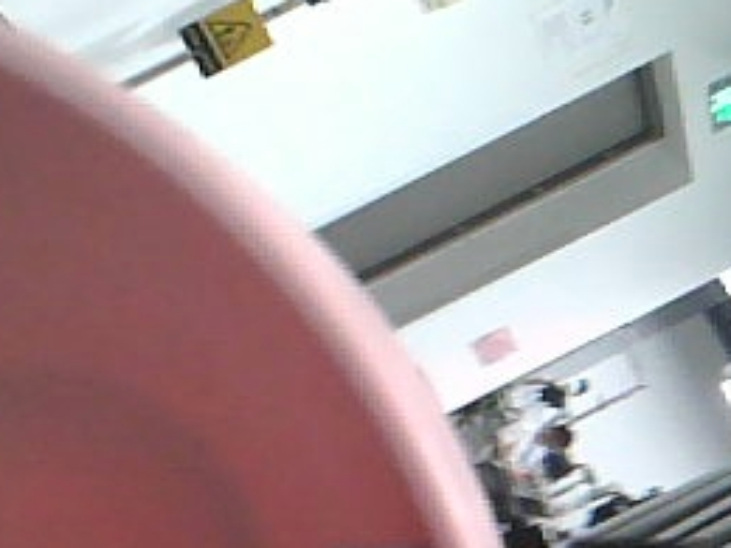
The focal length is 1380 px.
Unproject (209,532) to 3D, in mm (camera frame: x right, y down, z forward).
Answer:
(-17, 29, 156)

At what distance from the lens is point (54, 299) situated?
147 mm

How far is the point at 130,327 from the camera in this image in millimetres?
146

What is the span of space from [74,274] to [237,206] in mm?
37

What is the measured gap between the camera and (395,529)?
0.137m

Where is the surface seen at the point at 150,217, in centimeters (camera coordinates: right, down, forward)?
(-2.0, -0.5, 13.3)

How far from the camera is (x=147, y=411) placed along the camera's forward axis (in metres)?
0.153

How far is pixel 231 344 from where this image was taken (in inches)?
5.54

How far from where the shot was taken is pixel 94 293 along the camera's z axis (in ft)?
0.475

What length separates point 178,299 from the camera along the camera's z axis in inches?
5.51

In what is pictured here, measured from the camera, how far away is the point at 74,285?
14.5cm

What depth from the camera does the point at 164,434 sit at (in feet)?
0.504

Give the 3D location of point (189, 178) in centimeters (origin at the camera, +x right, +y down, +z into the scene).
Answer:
(-1.4, -0.8, 11.4)
